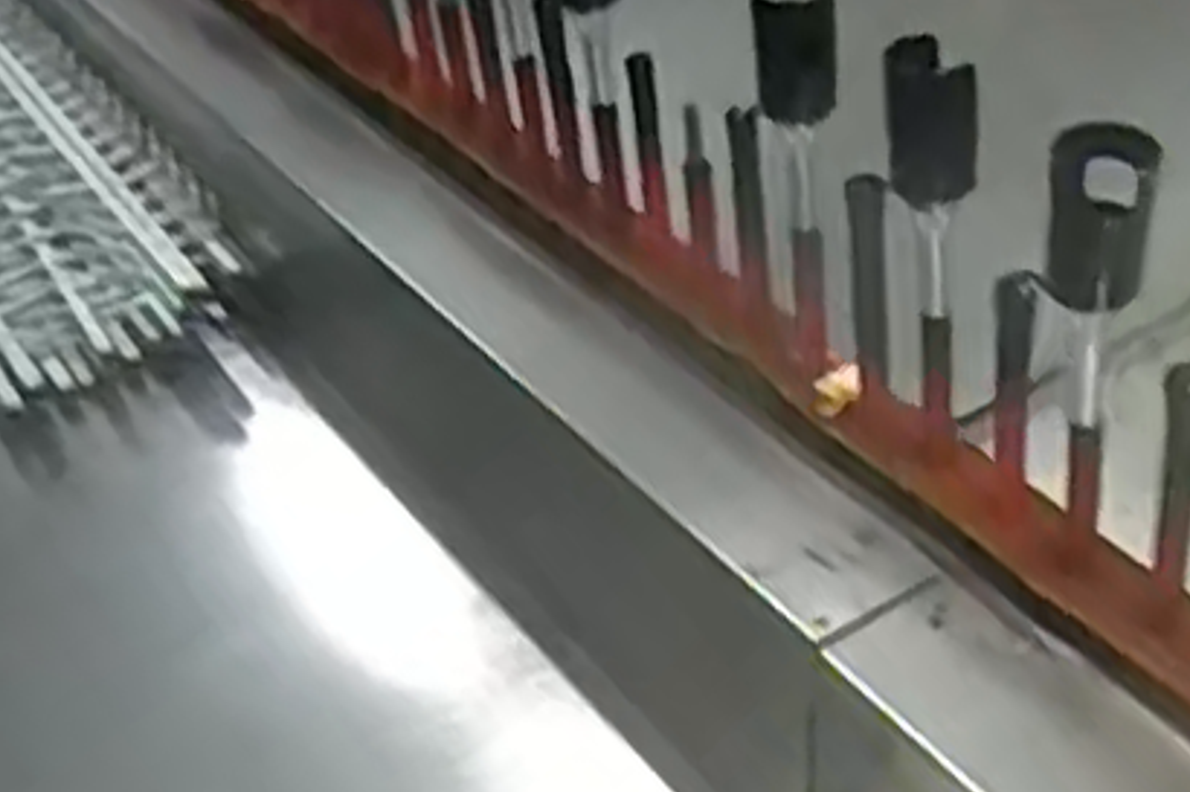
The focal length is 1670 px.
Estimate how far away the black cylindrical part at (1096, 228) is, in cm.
68.2
